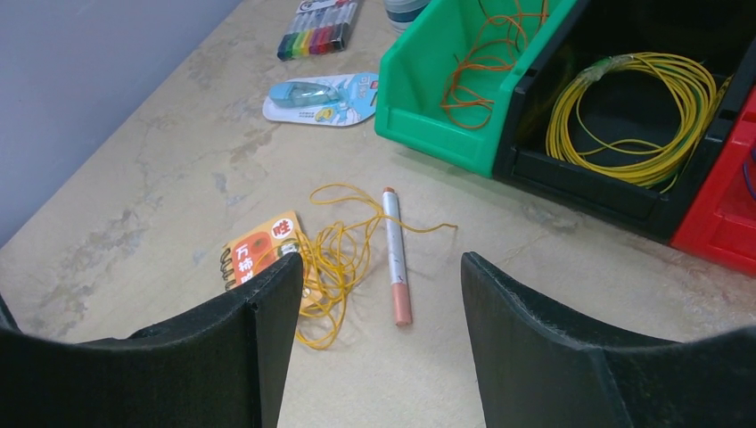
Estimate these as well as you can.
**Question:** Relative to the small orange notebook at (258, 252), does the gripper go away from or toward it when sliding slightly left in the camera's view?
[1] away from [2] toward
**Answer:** [2] toward

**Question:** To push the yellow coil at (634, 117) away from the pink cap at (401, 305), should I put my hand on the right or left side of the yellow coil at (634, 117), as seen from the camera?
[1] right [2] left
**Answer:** [2] left

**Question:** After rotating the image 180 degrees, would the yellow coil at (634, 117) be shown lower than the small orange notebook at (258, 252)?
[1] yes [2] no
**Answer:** [1] yes

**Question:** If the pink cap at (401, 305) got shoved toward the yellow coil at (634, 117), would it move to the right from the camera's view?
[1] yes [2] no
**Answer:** [1] yes

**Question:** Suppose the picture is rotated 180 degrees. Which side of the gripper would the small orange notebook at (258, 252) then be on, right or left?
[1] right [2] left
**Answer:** [1] right

